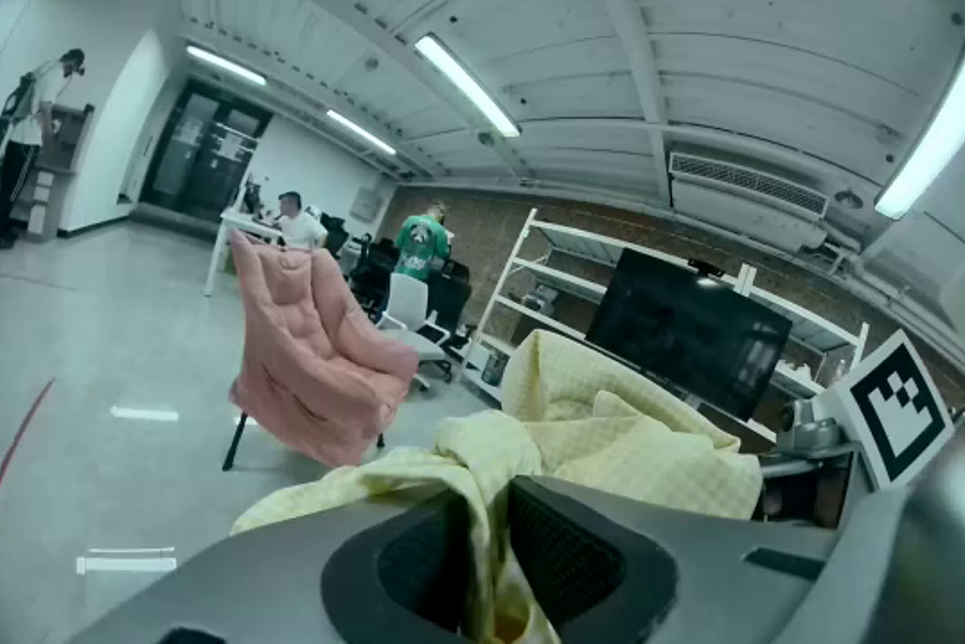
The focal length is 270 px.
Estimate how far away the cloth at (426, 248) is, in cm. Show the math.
Real span: about 52.0 cm
Edge pixels: (398, 238), (447, 256)
Apparent span = sqrt((447 - 398)^2 + (256 - 238)^2) = 52 px
Depth = focal length * real span / apparent span = 270 * 52.0 / 52 = 270.0 cm
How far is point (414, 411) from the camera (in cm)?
189.1
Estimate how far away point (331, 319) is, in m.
1.107
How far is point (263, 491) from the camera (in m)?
0.757
